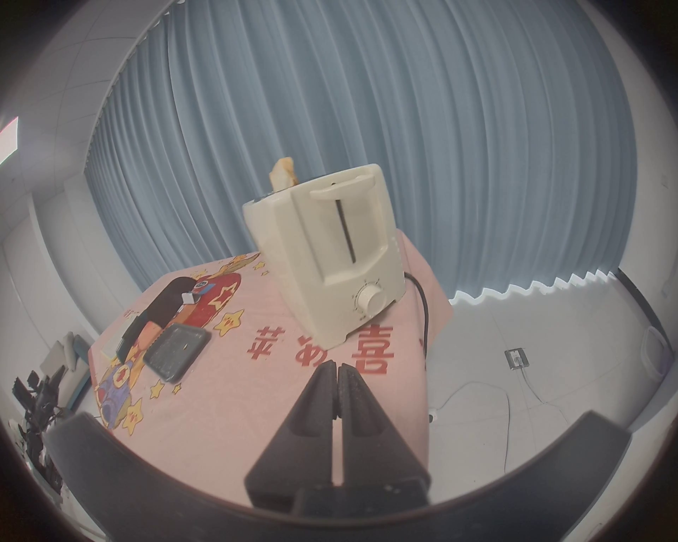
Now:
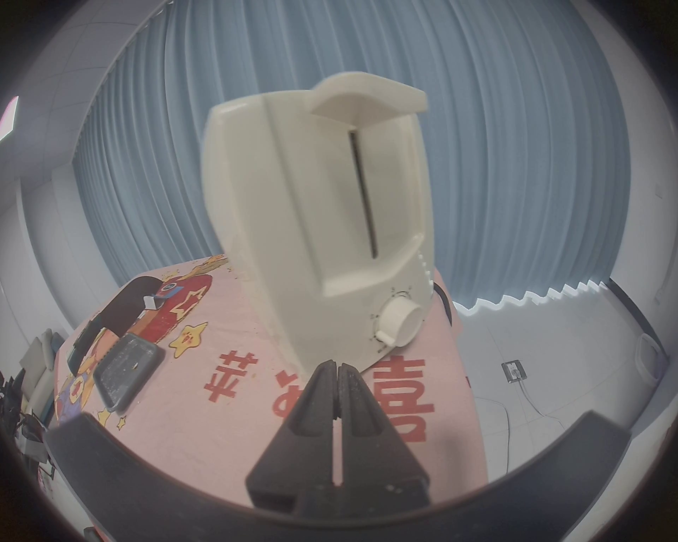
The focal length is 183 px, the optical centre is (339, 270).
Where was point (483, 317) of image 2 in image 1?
[489, 306]
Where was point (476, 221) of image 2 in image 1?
[478, 213]
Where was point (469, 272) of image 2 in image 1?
[474, 262]
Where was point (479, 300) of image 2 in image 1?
[485, 289]
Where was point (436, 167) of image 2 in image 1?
[437, 163]
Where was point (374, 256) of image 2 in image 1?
[353, 262]
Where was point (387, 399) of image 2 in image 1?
[366, 349]
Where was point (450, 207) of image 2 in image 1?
[452, 201]
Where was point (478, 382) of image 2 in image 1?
[481, 368]
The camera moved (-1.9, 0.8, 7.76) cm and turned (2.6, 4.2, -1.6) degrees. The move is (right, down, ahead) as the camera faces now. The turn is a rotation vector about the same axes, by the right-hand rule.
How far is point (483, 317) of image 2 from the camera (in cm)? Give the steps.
Match in image 1: (489, 306)
Lens distortion: too large to triangulate
Depth ≈ 95.2 cm
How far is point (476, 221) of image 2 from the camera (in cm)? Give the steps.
Match in image 1: (478, 213)
Lens distortion: too large to triangulate
Depth ≈ 77.8 cm
